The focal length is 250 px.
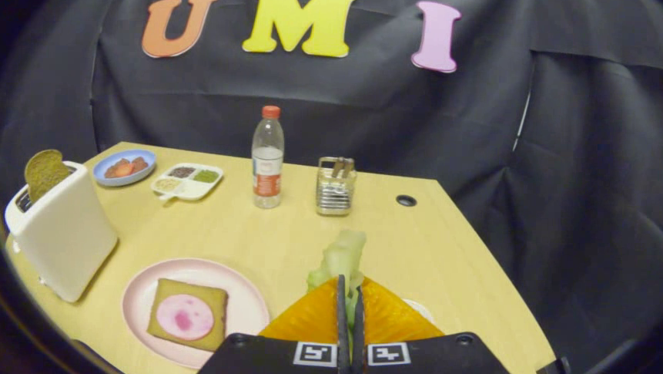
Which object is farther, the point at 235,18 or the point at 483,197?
the point at 483,197

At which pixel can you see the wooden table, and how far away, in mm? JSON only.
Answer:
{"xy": [259, 232], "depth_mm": 458}

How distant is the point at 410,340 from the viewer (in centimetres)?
6.8

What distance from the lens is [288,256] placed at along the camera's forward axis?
413 millimetres

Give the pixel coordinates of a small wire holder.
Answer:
[335, 186]

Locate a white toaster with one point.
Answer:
(61, 232)

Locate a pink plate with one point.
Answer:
(145, 286)

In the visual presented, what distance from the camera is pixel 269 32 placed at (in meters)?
0.641

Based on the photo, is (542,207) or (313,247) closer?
(313,247)

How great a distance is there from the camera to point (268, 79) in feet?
2.372

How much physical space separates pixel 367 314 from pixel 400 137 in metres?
0.835

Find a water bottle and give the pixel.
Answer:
(267, 159)

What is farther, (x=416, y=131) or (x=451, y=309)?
(x=416, y=131)

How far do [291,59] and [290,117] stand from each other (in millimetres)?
224

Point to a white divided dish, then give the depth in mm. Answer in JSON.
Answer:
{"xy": [188, 181], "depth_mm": 542}

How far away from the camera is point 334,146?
0.854m

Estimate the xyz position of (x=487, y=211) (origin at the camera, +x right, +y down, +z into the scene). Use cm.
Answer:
(67.7, 13.9, 92.9)

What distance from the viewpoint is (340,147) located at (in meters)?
0.858

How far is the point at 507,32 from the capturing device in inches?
22.42

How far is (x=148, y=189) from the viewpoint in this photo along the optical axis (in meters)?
0.491

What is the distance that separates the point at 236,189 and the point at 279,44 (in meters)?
0.543

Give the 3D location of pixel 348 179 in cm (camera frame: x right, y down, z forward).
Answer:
(3.4, -1.8, 50.0)

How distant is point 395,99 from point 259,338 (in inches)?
33.28
